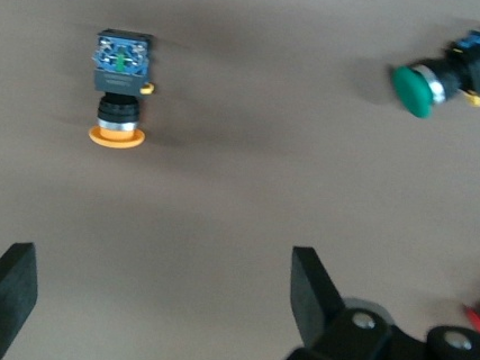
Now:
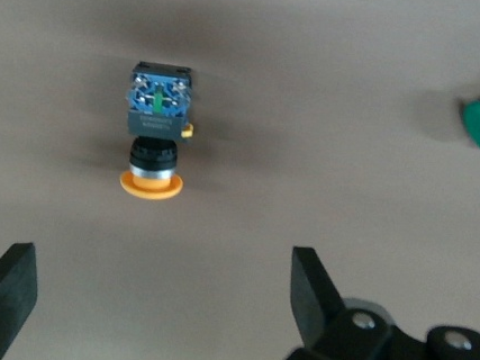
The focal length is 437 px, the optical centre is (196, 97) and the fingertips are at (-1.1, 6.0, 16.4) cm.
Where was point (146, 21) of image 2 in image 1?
out of view
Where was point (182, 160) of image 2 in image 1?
[144, 115]
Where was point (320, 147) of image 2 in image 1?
[267, 108]
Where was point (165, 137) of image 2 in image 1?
[127, 93]
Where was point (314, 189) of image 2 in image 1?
[262, 146]
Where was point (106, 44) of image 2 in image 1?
[77, 13]
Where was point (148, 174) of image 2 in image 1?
[113, 126]
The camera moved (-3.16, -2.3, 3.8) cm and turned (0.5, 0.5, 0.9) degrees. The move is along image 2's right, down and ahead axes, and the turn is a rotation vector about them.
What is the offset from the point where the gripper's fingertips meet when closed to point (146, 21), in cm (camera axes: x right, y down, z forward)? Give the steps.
Match in image 1: out of view, so can't triangulate
Estimated depth ≈ 26.4 cm
Right of the camera = (x - centre x) · depth / focal length = (146 - 196) · 26.4 / 437 = -3.0 cm
Down from the camera = (y - centre y) · depth / focal length = (21 - 97) · 26.4 / 437 = -4.6 cm
From the fingertips = (right, down, depth) - fingertips = (-3.0, -4.6, 26.4) - (-1.1, 6.0, 16.4) = (-1.9, -10.6, 10.0) cm
Would closing now pinch that exact spot? no
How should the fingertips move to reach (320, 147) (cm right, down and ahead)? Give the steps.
Match in image 1: (267, 108)
Lens distortion: small
Corrected for the turn = (267, 108) rotated by (-0.5, -0.5, -0.9) degrees = (263, 111)
Parallax in x = 263 - 320 = -57 px
Pixels from centre = 263 - 196 = 67 px
Depth = (focal length · move right - pixels from centre · move ahead) / parallax = (437 · (-3.16) - 67 · 3.8) / (-57) = (-1380.92 - 254.6) / (-57) = -1635.52 / (-57) = 28.7 cm
Right of the camera = (x - centre x) · depth / focal length = (320 - 196) · 28.7 / 437 = 8.1 cm
Down from the camera = (y - centre y) · depth / focal length = (147 - 97) · 28.7 / 437 = 3.3 cm
From the fingertips = (right, down, depth) - fingertips = (8.1, 3.3, 28.7) - (-1.1, 6.0, 16.4) = (9.2, -2.7, 12.3) cm
Would closing now pinch that exact spot? no
